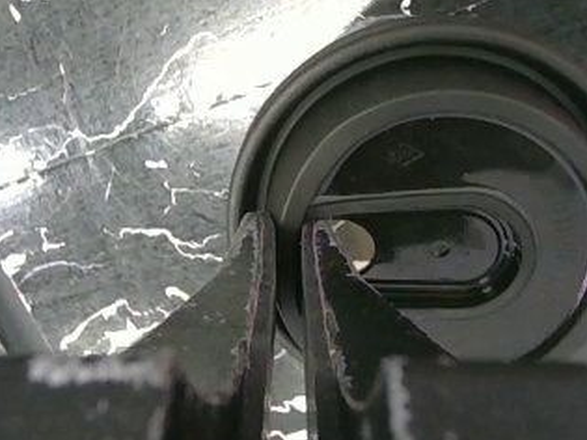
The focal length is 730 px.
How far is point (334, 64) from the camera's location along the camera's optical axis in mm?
142

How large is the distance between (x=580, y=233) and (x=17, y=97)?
221 millimetres

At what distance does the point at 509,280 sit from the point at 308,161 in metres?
0.05

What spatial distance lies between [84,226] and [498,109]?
0.21 meters

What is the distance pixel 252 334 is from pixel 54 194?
222mm

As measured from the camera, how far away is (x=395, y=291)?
154 mm

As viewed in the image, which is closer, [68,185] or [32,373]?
[32,373]

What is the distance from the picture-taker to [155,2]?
25.3 cm

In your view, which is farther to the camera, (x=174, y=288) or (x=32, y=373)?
(x=174, y=288)

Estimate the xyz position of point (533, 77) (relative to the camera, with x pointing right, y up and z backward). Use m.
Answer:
(0.047, 0.028, -0.142)

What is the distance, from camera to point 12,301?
1.076 feet

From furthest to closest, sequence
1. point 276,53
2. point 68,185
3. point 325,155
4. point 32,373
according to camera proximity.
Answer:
1. point 68,185
2. point 276,53
3. point 325,155
4. point 32,373

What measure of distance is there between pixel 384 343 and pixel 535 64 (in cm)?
8.0

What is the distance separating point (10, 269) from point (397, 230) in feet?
0.73

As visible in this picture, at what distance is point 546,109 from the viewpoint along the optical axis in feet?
0.45

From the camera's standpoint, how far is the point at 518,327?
0.15m

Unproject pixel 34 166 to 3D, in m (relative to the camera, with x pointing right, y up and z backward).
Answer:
(-0.105, 0.022, -0.294)

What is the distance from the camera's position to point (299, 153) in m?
0.14

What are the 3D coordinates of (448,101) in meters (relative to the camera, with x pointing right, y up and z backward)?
(0.029, 0.022, -0.133)

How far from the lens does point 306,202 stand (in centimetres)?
14.0

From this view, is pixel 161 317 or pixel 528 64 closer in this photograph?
pixel 528 64

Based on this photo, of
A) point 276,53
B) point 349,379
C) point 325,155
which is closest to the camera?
point 349,379

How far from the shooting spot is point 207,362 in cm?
8.0
